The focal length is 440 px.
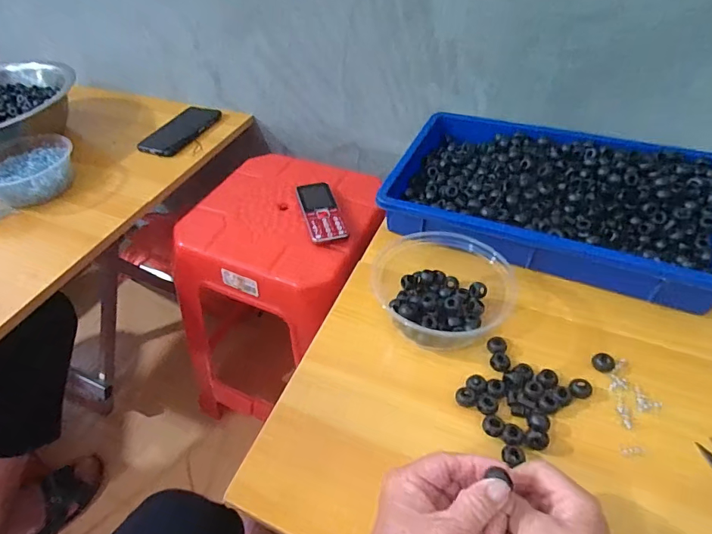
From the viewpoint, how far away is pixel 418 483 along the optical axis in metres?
0.300

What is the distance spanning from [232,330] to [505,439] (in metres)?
0.785

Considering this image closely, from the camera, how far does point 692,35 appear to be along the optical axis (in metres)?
0.542

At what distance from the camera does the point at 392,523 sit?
28.4 cm

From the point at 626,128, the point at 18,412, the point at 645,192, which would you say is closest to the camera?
the point at 645,192

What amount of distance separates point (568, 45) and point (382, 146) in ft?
0.994

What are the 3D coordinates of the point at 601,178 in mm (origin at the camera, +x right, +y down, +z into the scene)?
(293, -107, 566)

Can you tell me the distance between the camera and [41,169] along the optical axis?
64.1 cm

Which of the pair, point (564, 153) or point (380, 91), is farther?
point (380, 91)

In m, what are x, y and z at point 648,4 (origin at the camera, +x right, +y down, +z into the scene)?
(0.331, -0.301, 0.542)

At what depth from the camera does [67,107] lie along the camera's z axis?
76.1 cm

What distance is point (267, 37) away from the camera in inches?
29.08

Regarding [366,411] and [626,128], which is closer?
[366,411]

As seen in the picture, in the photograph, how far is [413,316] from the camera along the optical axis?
1.499ft

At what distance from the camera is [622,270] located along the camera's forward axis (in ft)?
1.607

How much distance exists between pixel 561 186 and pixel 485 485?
1.280 ft

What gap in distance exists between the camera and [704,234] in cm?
52.4

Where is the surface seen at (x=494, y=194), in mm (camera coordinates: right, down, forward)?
(160, -86, 537)

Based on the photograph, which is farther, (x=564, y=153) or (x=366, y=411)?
(x=564, y=153)

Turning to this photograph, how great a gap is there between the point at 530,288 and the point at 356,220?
25.9 centimetres

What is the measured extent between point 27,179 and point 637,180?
32.71 inches

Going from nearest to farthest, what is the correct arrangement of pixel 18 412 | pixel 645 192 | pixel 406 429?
pixel 406 429 < pixel 645 192 < pixel 18 412

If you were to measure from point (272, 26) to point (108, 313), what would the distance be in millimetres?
666
